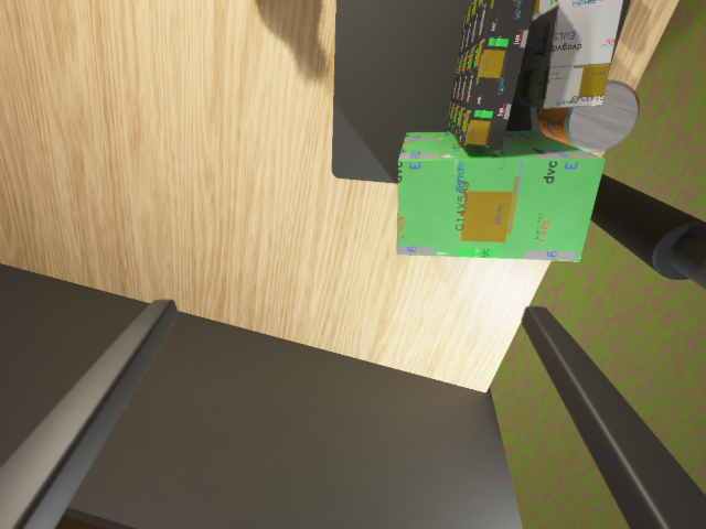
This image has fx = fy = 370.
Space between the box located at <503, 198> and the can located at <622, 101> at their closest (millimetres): 10
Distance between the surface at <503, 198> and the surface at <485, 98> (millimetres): 87
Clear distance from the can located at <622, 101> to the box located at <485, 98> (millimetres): 84
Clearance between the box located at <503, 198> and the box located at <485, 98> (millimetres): 7
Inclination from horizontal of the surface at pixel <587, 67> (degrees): 0
